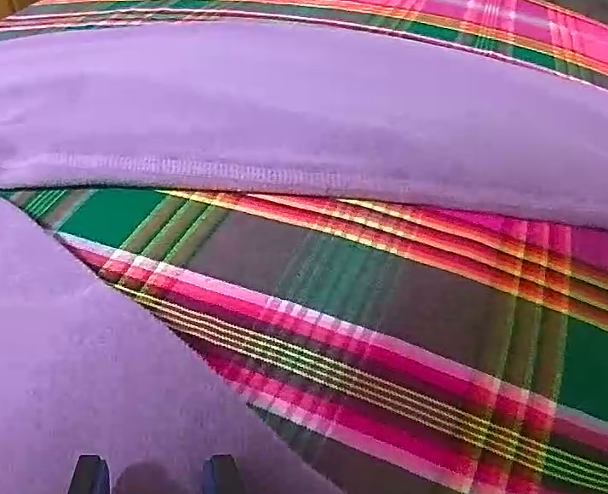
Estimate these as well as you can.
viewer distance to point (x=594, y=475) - 5 inches.
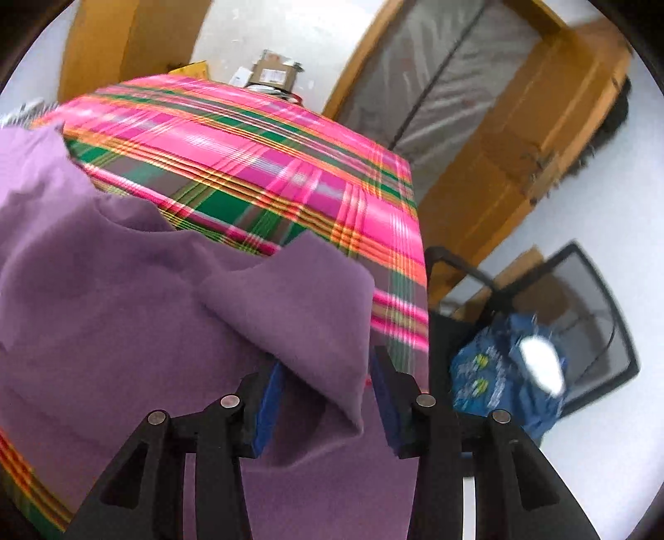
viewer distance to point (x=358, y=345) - 6 inches.
